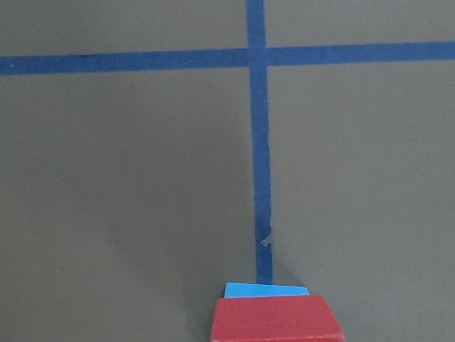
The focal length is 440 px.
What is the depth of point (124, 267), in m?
0.26
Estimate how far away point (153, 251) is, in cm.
25.8
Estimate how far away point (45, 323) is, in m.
0.26
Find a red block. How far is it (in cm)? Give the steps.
Location: (278, 324)
Edges: (212, 328), (337, 322)
Size in the image = √((337 - 212)² + (328 - 322)²) = 125 px
Physical size ≈ 5.1 cm
Depth = focal length · physical size / size in the image = 440 · 5.1 / 125 = 18.0 cm
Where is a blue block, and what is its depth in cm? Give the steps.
Location: (235, 289)
Edges: (225, 290), (307, 290)
Size in the image = 307 - 225 = 82 px
Physical size ≈ 4.9 cm
Depth = focal length · physical size / size in the image = 440 · 4.9 / 82 = 26.3 cm
